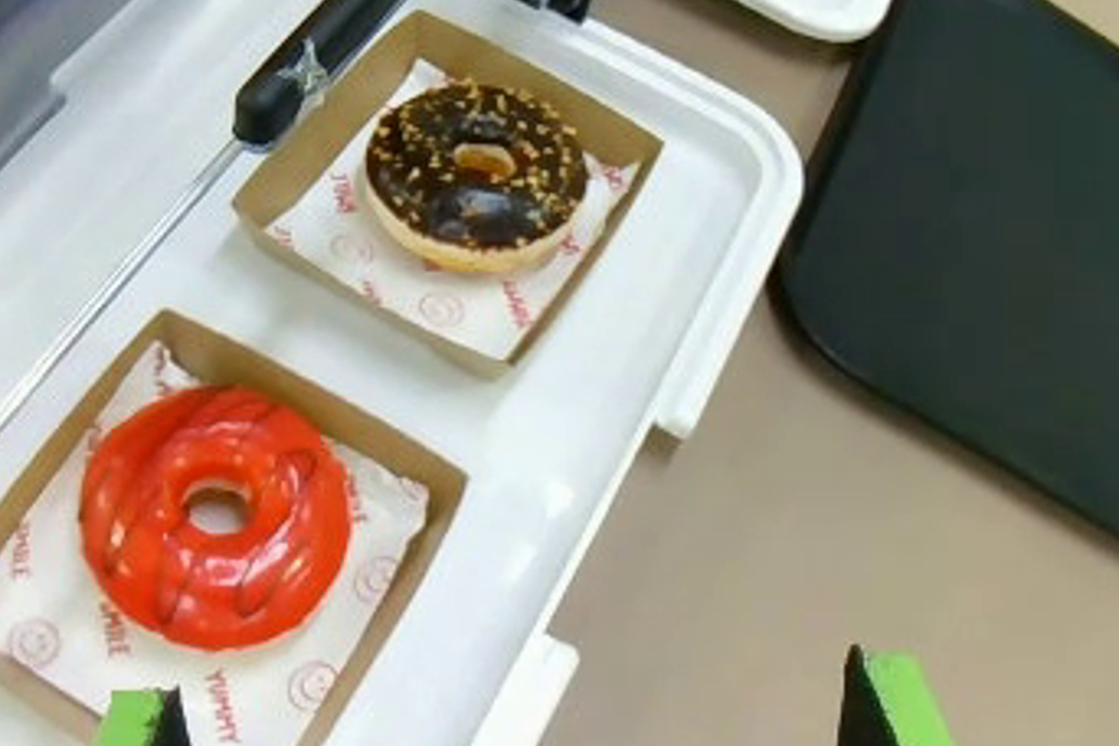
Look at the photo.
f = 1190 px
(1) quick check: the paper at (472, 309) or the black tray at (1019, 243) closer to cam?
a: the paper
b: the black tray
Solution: a
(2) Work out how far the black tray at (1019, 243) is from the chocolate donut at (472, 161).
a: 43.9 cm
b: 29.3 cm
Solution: b
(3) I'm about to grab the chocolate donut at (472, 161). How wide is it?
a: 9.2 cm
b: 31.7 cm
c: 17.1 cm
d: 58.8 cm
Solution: a
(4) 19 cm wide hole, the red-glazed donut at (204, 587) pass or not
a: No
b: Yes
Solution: b
